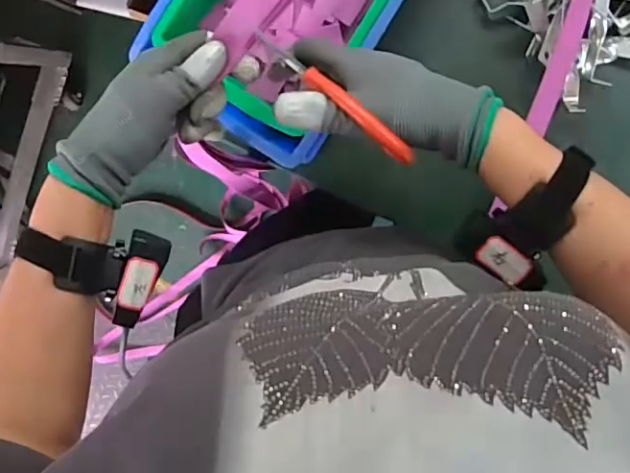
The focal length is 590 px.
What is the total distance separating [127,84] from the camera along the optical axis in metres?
0.36

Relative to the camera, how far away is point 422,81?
0.36 meters

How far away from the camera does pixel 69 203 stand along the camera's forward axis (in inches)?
14.26

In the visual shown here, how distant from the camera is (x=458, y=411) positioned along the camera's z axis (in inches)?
8.61

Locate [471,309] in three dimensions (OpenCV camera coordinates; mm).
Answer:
(72, 36, 268)

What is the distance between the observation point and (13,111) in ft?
3.99

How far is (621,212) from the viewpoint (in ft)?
1.07

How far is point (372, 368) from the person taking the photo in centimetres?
24.6

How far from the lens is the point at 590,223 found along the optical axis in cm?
33.5

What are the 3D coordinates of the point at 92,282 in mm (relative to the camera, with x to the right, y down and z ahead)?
(-147, 35, 376)

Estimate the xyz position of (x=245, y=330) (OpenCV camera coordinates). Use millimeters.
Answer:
(-30, 42, 257)

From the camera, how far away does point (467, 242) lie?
399 millimetres
